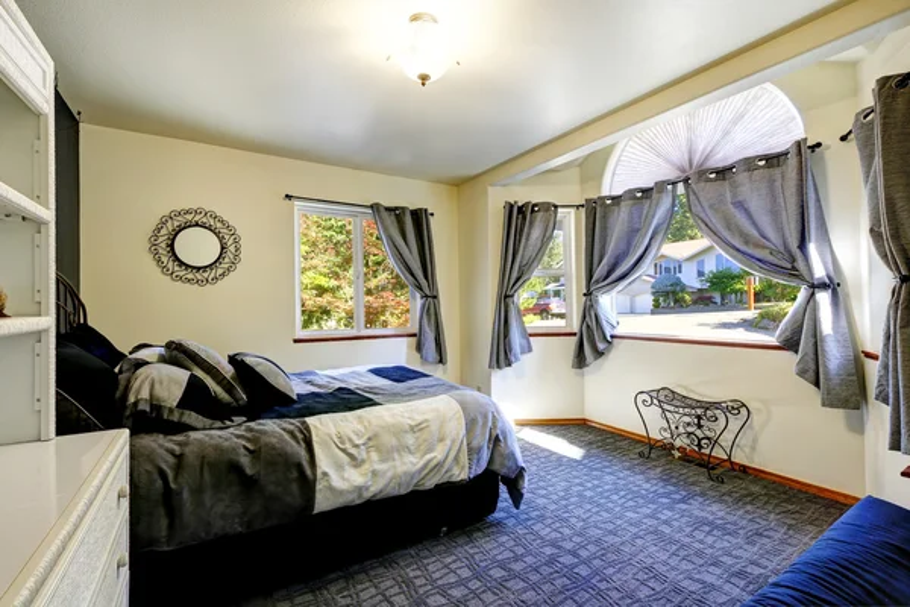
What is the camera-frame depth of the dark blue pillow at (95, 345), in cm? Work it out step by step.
Edge pixels: (59, 333), (118, 364)
Actual size across the line of sight ≈ 34.2 cm
Size in the image = √((118 − 59)² + (364 − 333)²) = 67 px
Focal length ≈ 410 px
Depth = focal length × actual size / size in the image = 410 × 34.2 / 67 = 209.3 cm
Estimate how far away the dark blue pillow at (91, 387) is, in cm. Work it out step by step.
Edge pixels: (62, 340), (64, 434)
Actual size across the line of sight ≈ 34.6 cm
Size in the image = √((64 − 62)² + (434 − 340)²) = 94 px
Depth = focal length × actual size / size in the image = 410 × 34.6 / 94 = 150.9 cm
